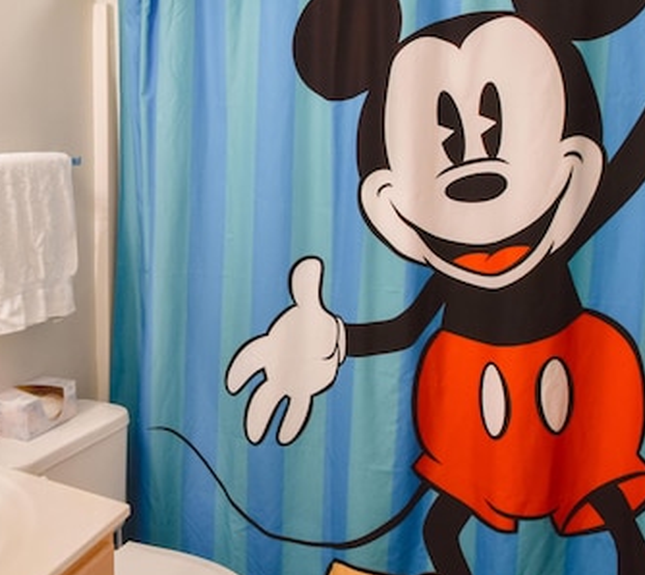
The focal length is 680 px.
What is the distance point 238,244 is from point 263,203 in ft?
0.43

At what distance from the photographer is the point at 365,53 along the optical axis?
1589 millimetres

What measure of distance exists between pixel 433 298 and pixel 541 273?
237mm

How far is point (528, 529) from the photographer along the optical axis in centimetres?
163

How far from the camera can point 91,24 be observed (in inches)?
73.3

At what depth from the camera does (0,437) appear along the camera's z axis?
1.62 meters

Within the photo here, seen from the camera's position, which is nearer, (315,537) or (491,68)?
(491,68)

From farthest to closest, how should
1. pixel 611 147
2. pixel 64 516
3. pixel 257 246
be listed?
pixel 257 246 → pixel 611 147 → pixel 64 516

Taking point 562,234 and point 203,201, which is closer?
point 562,234

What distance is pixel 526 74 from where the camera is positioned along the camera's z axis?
1.48m

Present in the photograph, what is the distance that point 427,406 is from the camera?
1.68 m

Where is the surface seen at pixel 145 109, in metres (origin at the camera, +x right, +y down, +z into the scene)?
(-0.50, -0.50, 1.83)

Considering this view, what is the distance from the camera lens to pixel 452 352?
1.63 metres

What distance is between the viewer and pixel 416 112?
5.11 ft

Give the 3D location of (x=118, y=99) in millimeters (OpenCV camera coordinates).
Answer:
(-598, -551, 1904)

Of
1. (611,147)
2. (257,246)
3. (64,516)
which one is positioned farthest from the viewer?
(257,246)

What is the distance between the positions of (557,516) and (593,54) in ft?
3.29

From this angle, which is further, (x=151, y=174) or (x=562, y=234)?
(x=151, y=174)

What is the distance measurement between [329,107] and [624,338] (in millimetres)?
820

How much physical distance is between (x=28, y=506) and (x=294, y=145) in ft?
3.32

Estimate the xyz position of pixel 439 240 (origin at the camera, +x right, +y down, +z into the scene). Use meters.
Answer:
(0.26, -0.11, 1.60)

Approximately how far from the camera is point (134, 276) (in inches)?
77.9

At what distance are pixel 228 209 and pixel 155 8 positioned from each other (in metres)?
0.59
